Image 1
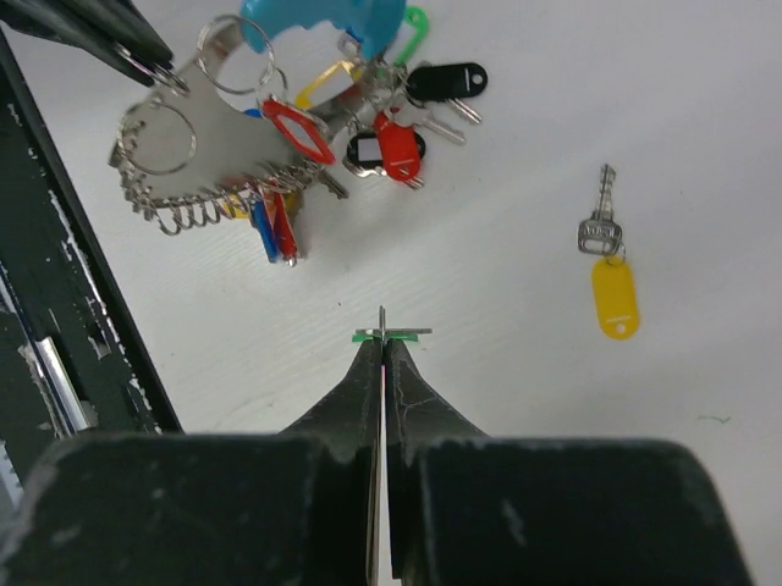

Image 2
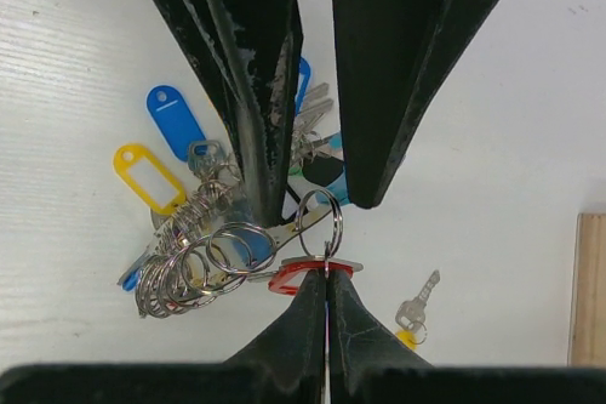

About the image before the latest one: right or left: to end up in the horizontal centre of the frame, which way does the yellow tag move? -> Left.
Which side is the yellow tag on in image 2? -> Left.
